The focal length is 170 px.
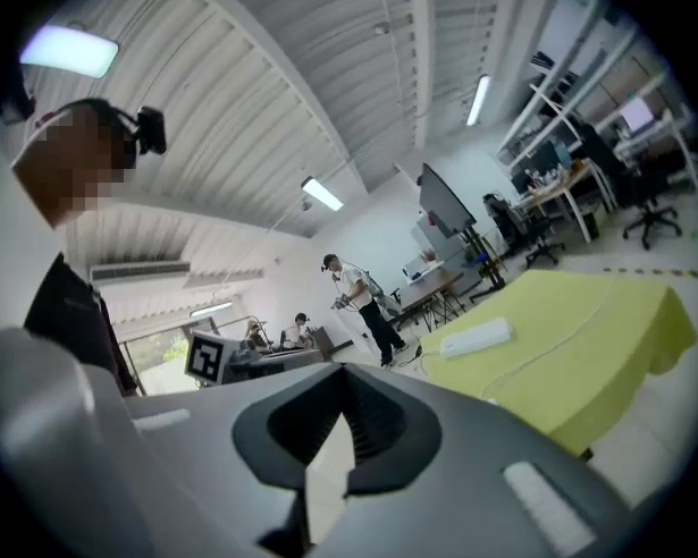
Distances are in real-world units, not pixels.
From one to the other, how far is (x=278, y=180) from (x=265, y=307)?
11.771 ft

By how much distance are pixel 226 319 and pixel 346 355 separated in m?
3.690

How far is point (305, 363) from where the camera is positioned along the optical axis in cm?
21.5

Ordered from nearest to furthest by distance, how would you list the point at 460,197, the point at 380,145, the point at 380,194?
the point at 380,145
the point at 460,197
the point at 380,194

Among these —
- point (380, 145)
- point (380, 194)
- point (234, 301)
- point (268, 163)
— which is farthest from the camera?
point (234, 301)

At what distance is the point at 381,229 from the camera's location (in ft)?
11.398

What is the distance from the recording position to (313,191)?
208.4cm

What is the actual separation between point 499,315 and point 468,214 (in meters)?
1.150

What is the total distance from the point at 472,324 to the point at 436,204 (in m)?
1.730

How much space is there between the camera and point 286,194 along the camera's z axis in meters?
2.421

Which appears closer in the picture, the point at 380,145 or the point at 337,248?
the point at 380,145

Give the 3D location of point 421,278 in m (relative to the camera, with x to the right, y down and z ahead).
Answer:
(0.995, -0.008, 2.245)

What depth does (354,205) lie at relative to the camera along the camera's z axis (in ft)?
11.839

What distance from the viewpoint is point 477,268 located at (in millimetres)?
2594

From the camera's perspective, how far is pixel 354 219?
362.9cm

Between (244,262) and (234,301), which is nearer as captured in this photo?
(244,262)

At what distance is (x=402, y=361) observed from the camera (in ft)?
6.637

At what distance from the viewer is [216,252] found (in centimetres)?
249.6

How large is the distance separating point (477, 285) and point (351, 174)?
9.757 feet

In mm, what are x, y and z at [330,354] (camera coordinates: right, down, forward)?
(-442, 1855, 3984)

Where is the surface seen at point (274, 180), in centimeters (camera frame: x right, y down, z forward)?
(-100.4, -132.4, 200.7)

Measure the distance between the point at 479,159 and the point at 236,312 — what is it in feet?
24.260

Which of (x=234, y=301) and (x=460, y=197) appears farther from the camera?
(x=234, y=301)
